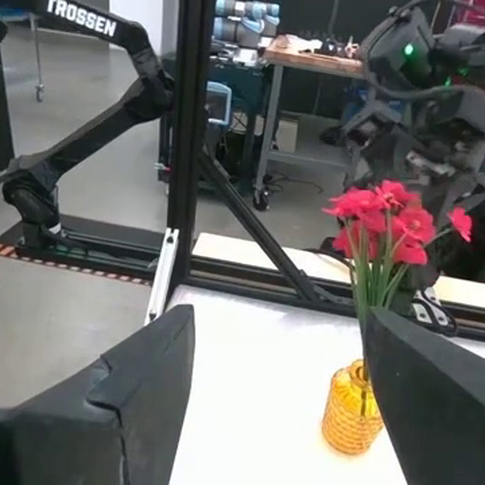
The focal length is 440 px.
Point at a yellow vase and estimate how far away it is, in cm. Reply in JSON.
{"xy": [353, 423], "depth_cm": 46.8}
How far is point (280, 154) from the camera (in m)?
2.857
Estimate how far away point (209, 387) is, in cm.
54.6
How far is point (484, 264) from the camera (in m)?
2.217
